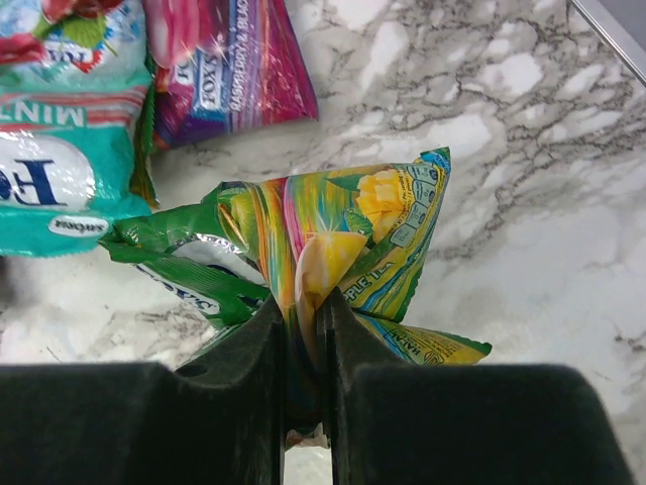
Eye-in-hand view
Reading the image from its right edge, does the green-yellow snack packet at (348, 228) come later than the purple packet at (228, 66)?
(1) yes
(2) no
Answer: 2
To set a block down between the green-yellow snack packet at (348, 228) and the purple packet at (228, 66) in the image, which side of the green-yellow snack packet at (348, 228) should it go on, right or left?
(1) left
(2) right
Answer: 1
